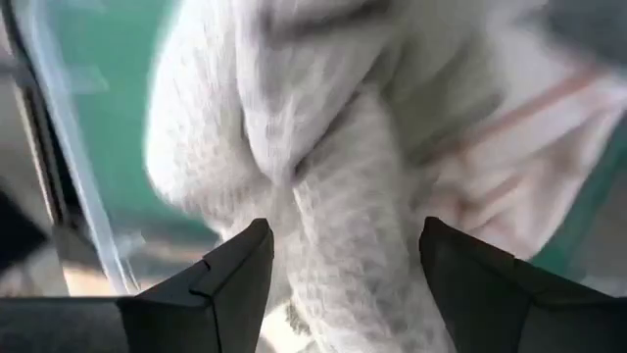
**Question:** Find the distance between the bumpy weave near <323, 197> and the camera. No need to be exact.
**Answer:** About 11 centimeters.

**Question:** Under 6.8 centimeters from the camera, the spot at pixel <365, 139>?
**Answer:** No.

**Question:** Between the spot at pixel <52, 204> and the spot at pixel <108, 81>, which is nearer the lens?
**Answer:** The spot at pixel <108, 81>.

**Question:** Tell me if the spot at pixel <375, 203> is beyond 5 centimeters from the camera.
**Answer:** Yes.

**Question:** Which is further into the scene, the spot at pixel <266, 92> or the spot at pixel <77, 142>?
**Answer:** The spot at pixel <77, 142>.

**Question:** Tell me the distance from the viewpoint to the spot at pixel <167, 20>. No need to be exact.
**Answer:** About 25 centimeters.

